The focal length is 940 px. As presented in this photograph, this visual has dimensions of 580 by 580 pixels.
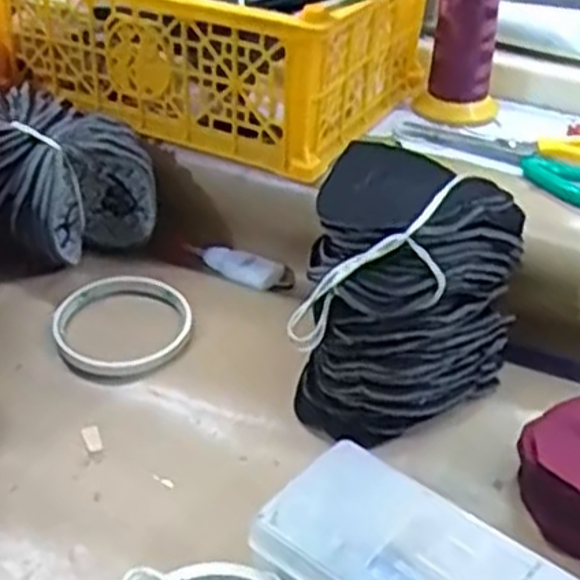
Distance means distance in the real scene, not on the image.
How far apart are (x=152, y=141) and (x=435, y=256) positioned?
25.4 cm

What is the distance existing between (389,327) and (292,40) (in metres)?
0.182

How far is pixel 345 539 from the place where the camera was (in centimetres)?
40.7

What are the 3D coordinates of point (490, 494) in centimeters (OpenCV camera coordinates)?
(10.3, 10.5, 49.0)

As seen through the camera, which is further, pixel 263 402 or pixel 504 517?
pixel 263 402

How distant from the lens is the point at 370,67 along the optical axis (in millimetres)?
637

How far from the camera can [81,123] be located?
1.957 feet

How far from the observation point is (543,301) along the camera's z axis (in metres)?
0.559

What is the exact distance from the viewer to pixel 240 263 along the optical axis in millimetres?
661

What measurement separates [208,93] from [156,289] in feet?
0.426

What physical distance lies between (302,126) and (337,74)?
0.129ft

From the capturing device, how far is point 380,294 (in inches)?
18.29

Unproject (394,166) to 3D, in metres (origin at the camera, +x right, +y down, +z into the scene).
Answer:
(0.058, -0.069, 0.525)

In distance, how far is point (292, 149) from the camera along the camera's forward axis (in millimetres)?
596

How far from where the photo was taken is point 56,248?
601 millimetres

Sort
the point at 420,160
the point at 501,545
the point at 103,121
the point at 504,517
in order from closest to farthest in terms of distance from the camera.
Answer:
the point at 501,545
the point at 504,517
the point at 420,160
the point at 103,121

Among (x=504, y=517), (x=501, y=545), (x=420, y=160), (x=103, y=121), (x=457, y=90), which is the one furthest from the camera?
(x=457, y=90)

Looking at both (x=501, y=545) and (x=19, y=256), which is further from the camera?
(x=19, y=256)

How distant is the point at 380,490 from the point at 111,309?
235mm

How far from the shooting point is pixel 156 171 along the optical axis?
0.636 m

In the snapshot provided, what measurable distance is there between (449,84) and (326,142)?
11.5 centimetres

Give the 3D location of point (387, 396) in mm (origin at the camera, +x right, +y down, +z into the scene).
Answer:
(51, 55, 491)

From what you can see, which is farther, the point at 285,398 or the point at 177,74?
the point at 177,74
